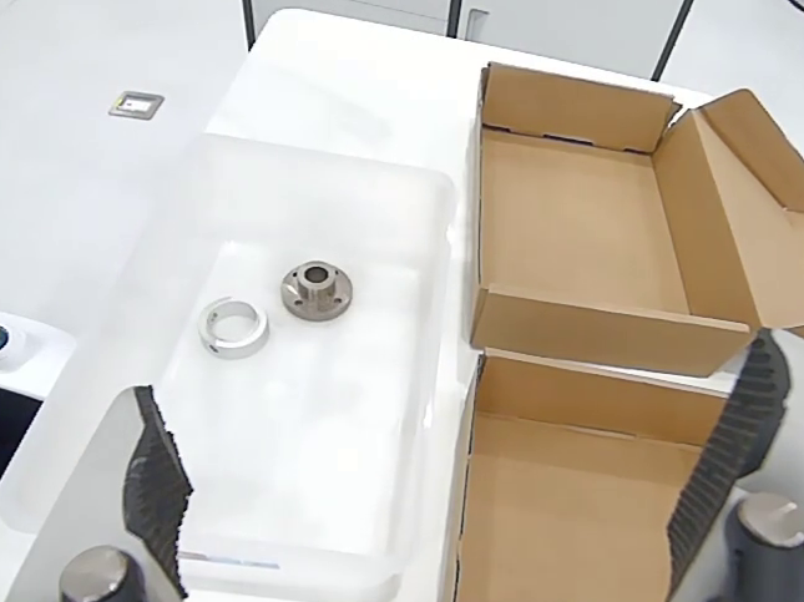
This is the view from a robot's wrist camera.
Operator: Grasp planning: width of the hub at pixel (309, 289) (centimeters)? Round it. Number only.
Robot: 5
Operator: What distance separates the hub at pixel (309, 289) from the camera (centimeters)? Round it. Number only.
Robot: 46
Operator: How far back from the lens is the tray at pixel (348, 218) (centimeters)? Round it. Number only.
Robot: 50
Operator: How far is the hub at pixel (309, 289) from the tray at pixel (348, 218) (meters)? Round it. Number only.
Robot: 0.08
